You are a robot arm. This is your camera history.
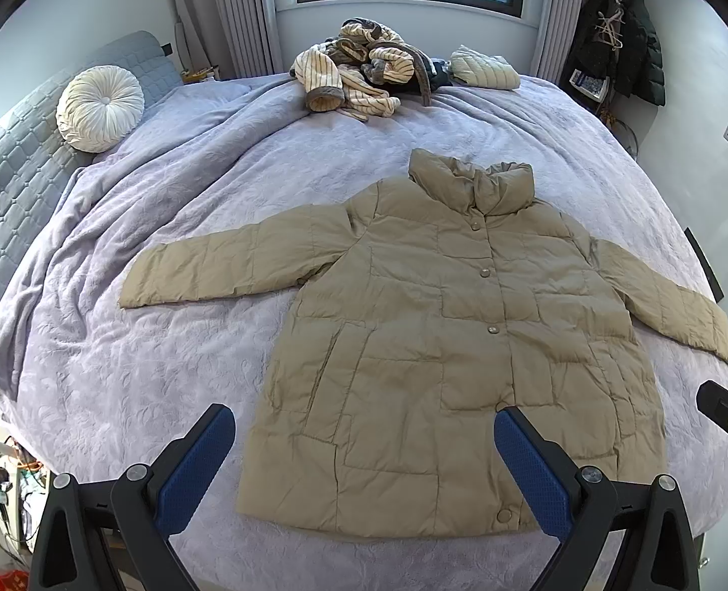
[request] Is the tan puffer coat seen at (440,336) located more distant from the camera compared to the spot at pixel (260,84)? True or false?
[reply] false
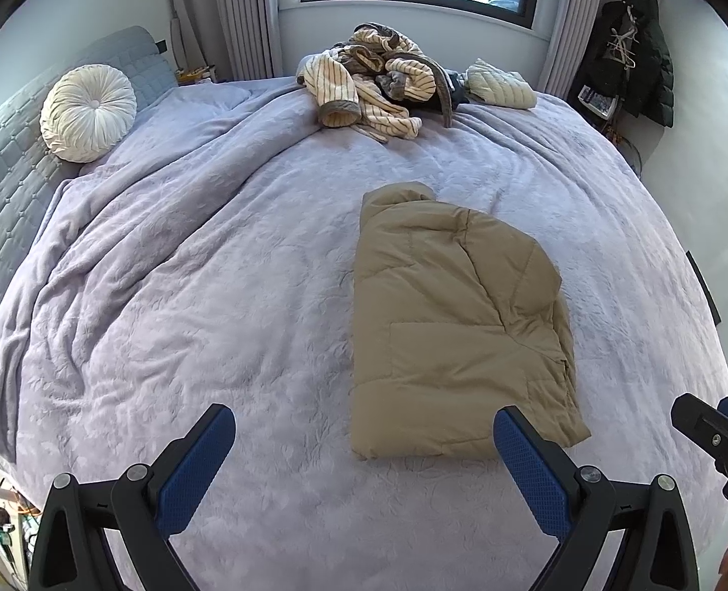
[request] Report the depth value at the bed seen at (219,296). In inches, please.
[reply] approximately 17.5 inches
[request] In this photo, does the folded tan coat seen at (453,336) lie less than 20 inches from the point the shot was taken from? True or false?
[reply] true
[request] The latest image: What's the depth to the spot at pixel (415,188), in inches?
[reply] approximately 15.5 inches
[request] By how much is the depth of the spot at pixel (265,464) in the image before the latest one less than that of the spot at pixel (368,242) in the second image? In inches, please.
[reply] 3.7 inches
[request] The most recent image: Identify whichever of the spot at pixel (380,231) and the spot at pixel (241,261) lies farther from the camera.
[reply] the spot at pixel (241,261)
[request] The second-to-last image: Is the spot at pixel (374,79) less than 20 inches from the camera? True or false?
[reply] false
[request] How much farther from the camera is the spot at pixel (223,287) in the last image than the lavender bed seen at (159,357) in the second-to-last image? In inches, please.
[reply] 3.1 inches
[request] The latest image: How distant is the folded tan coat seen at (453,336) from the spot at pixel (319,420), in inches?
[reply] approximately 7.1 inches
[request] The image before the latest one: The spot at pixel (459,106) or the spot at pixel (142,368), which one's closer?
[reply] the spot at pixel (142,368)
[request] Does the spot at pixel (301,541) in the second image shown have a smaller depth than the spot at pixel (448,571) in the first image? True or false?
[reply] false
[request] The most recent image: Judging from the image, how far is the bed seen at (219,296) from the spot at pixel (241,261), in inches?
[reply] approximately 2.9 inches
